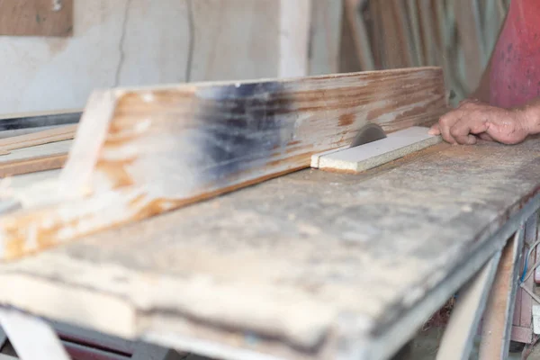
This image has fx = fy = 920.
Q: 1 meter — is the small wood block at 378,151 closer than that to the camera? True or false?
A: False.
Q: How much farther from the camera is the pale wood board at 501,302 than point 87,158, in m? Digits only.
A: 0.38
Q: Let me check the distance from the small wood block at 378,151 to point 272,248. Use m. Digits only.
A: 0.54
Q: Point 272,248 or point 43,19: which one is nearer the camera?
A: point 272,248
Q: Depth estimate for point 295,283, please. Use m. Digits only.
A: 1.07
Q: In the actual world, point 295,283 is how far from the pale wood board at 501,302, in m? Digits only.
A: 0.65
